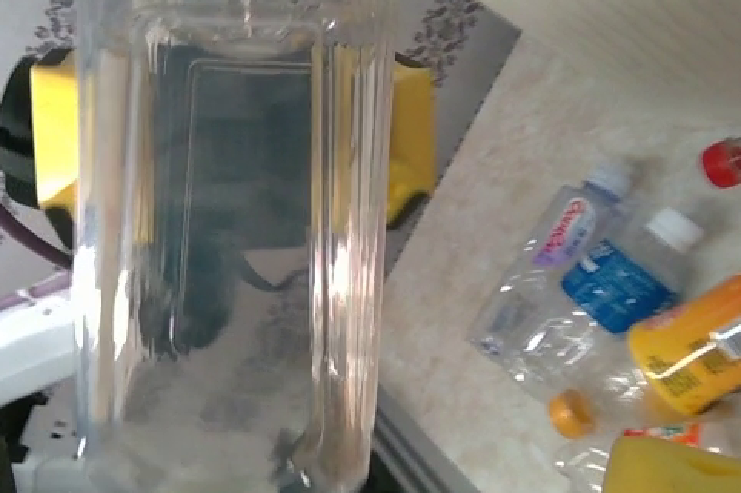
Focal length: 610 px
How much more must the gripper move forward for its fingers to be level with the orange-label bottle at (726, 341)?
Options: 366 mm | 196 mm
196 mm
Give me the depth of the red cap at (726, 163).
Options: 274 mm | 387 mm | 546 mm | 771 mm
387 mm
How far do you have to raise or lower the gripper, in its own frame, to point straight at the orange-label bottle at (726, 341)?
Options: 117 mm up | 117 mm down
117 mm down
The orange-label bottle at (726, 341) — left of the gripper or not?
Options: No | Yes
No
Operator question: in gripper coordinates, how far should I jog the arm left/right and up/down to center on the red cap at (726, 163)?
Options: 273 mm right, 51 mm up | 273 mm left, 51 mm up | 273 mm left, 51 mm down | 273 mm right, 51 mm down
273 mm right, 51 mm down
